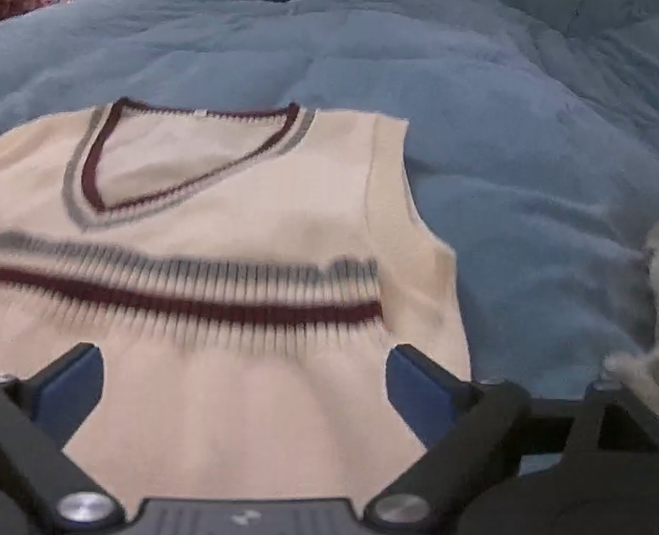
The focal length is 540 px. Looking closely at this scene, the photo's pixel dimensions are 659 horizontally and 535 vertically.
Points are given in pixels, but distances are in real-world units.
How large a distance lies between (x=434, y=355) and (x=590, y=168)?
0.909 ft

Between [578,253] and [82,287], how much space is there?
0.290m

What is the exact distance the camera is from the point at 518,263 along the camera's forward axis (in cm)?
29.1

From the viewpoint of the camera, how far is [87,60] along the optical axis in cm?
59.0

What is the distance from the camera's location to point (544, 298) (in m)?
0.271

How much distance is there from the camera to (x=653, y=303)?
1.044ft

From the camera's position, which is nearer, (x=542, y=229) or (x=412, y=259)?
(x=412, y=259)

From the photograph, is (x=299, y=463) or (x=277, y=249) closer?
(x=299, y=463)

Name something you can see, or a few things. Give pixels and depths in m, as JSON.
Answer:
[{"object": "cream knitted V-neck vest", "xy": [206, 192], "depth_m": 0.337}, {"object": "fluffy blue bed blanket", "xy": [518, 85], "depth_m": 0.512}]

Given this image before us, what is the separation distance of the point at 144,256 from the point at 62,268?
0.148 ft

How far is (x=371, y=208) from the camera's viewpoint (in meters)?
0.318

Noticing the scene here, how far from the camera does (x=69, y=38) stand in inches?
25.64

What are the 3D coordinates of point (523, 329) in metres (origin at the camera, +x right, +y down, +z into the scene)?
(0.097, 0.031, 0.254)

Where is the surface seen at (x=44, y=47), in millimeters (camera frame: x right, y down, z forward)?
(-379, -296, 607)

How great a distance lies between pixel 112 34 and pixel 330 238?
60.9 centimetres

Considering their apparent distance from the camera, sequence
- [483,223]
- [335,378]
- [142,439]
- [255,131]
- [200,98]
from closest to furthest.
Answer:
[142,439], [335,378], [483,223], [255,131], [200,98]

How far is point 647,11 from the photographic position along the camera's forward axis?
112.4 centimetres

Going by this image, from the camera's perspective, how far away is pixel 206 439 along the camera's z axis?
0.645 ft
